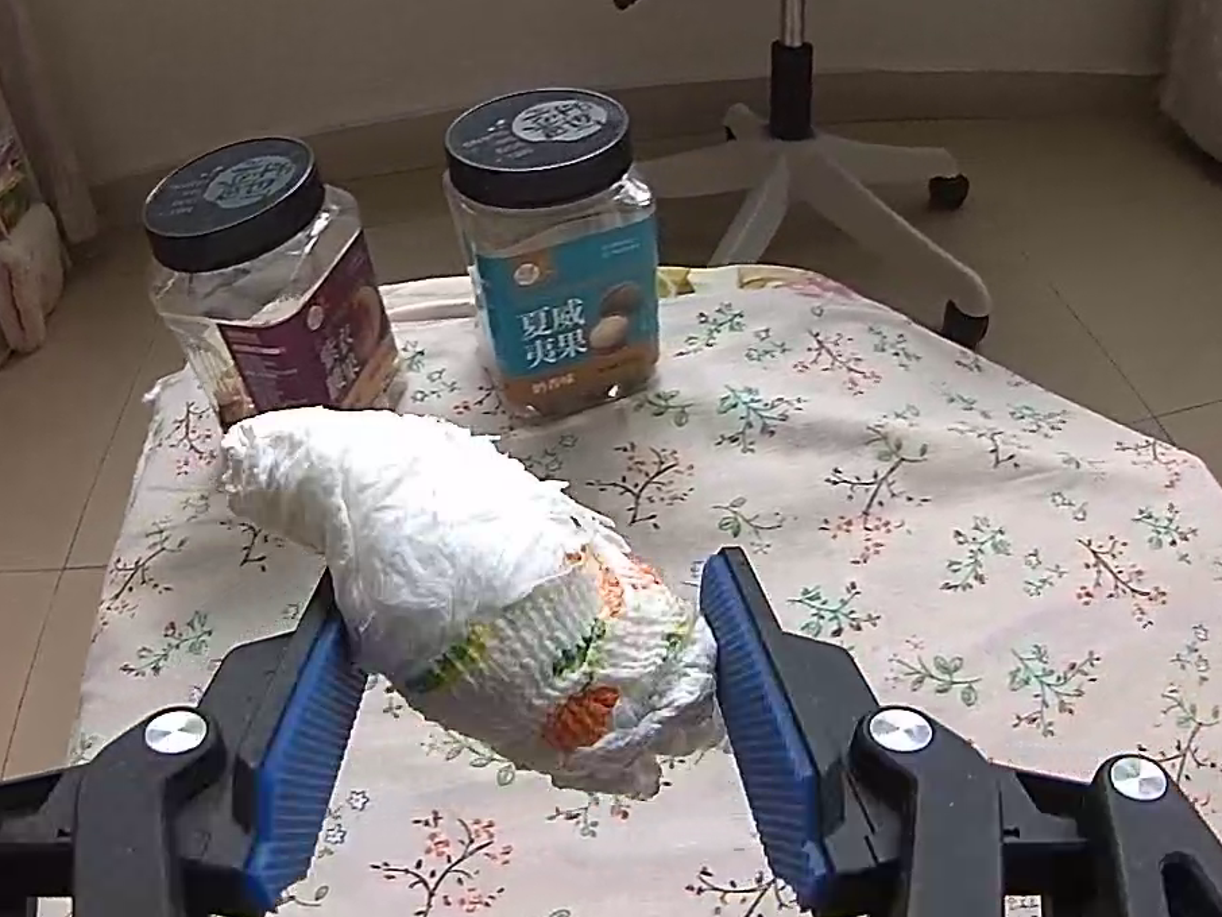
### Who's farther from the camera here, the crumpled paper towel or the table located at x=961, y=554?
The table lies farther out.

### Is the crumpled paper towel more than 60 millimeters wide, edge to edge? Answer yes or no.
No

